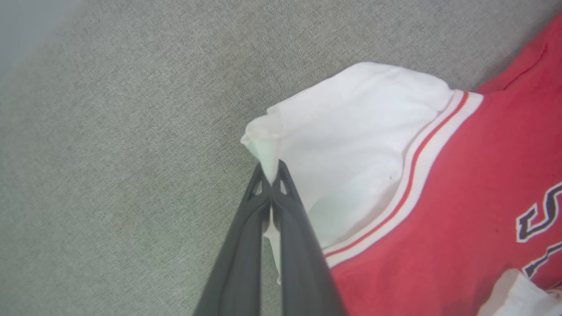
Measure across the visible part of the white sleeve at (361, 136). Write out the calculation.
Physical span ~ 8.2 cm
Edges: (319, 82), (397, 182)
Span in the image = sqrt((397 - 319)**2 + (182 - 82)**2) = 127 px
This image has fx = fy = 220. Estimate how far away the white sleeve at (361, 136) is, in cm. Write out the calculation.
Distance = focal length * physical span / span in the image = 220 * 8.2 / 127 = 14.2 cm
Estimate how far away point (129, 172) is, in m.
0.145
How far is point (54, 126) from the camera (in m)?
0.149
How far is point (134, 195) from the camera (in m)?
0.145
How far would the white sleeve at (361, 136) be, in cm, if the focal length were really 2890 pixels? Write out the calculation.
Distance = focal length * physical span / span in the image = 2890 * 8.2 / 127 = 186.6 cm
